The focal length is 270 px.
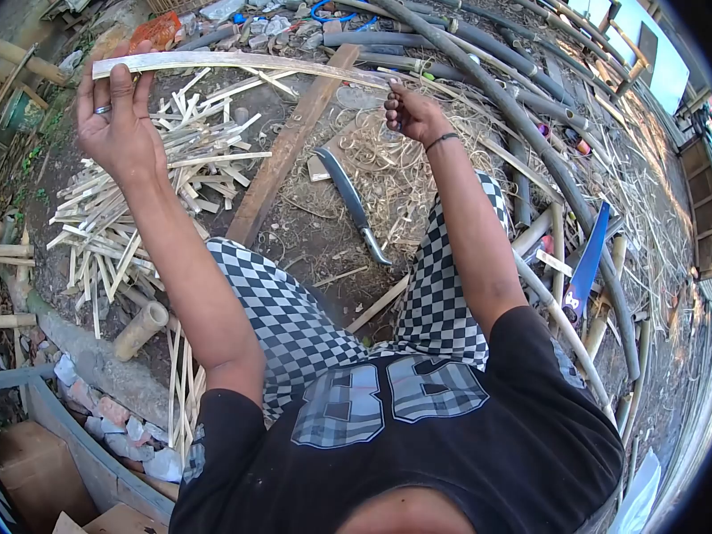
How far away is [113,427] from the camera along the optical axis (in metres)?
0.52

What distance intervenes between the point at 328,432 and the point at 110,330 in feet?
3.08

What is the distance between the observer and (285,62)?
9.76 inches

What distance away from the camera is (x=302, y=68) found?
26.8 cm

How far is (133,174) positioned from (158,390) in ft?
2.44

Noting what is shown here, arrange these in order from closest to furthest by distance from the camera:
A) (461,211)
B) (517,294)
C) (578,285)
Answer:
(517,294)
(461,211)
(578,285)

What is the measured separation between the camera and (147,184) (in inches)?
7.24

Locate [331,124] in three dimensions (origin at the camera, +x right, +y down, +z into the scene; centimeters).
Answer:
(-6.8, -44.9, 77.6)

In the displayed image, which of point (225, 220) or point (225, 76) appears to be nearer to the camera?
point (225, 220)

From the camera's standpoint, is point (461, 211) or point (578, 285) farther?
point (578, 285)

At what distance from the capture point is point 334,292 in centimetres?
72.9

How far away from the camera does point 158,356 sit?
0.65 metres

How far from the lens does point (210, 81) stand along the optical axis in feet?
2.66

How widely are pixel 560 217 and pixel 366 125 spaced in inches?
28.18

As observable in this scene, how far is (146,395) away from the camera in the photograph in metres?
0.57

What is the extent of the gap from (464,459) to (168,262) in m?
0.32

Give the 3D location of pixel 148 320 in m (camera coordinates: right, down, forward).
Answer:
(-0.555, 0.148, 0.572)

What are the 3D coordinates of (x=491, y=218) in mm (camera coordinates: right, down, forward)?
(184, -64, 334)

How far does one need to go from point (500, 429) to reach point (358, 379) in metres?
0.21

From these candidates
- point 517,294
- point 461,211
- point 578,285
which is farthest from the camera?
point 578,285

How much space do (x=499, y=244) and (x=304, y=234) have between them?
535 millimetres

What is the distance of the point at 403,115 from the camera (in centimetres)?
42.6
